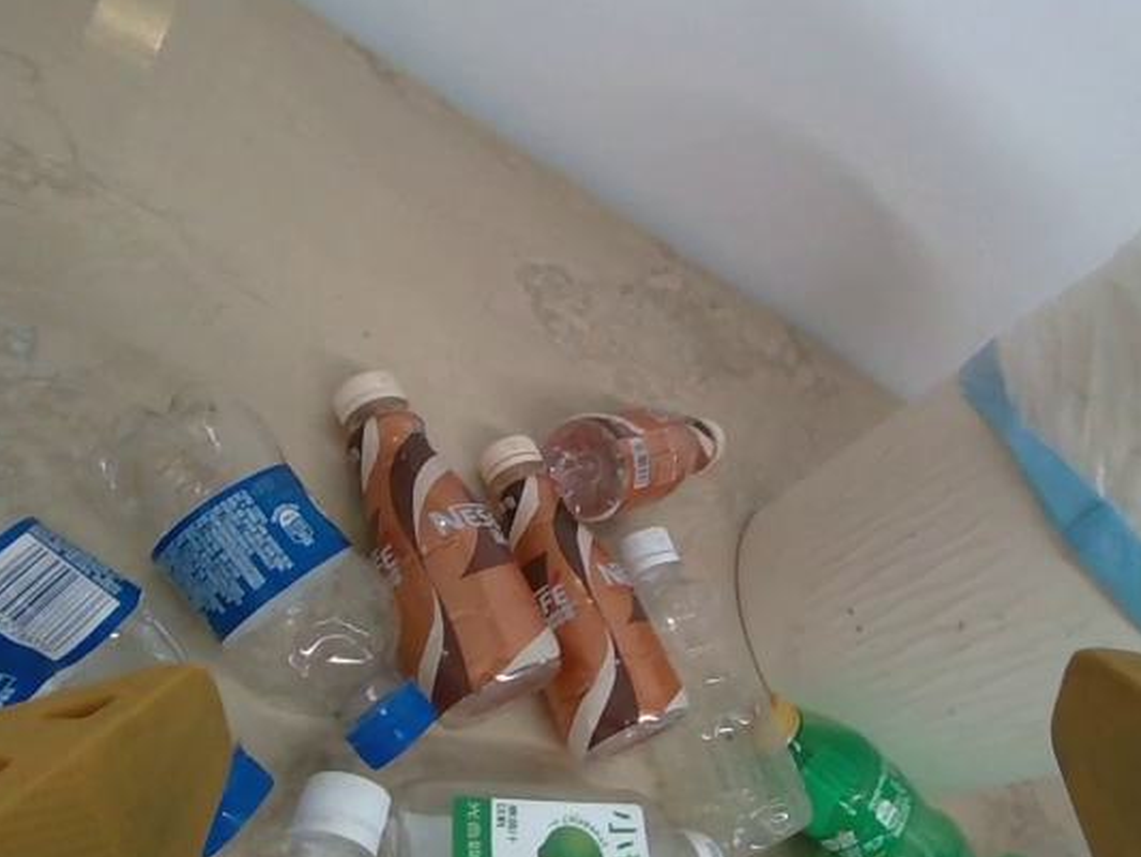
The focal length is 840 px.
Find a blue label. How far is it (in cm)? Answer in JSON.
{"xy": [260, 534], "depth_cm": 29.2}
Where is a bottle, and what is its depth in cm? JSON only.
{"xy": [731, 778], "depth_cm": 38.8}
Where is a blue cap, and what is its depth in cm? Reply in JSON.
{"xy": [399, 720], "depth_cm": 30.2}
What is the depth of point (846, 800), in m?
0.435
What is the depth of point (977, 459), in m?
0.430
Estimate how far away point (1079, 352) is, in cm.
40.6
